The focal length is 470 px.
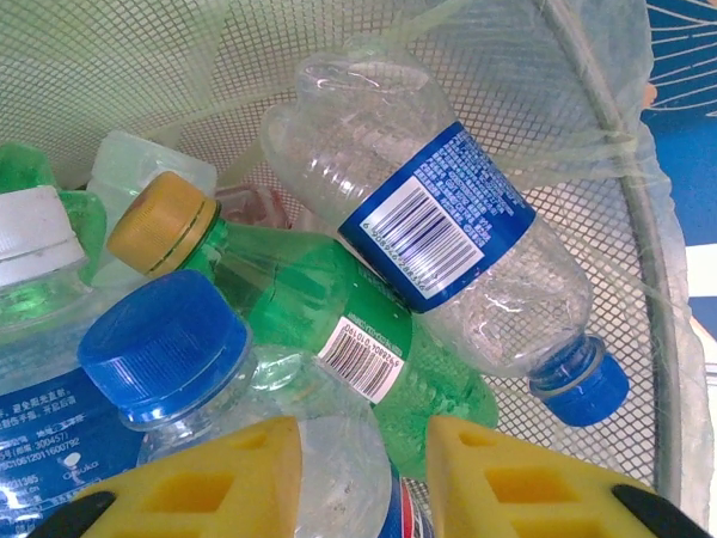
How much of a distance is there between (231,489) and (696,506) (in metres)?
0.173

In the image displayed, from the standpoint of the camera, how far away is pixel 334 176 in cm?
15.0

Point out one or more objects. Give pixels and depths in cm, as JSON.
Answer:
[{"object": "blue cap", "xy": [169, 346], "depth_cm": 9.2}, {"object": "bin", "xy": [641, 231], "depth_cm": 17.0}, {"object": "green bottle", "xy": [331, 310], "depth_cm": 14.2}]

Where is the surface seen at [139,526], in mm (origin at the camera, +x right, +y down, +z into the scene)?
(-27, 32, 58)

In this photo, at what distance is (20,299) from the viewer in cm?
12.2

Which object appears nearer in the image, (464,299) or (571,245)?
(464,299)

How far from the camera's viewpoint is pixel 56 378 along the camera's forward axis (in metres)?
0.111

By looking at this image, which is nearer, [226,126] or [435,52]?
[435,52]

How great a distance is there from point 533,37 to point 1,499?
19.3 cm

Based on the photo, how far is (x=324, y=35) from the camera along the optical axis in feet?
0.538

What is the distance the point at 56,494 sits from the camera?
4.22 inches

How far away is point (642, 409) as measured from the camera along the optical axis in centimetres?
17.4

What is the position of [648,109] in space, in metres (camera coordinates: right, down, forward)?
(0.210, -0.116, 0.338)

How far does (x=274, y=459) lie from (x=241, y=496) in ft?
0.036

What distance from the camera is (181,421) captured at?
97mm

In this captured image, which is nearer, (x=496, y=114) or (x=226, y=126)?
(x=496, y=114)

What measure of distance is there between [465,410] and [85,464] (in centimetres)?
12.9

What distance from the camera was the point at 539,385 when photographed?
0.168 m
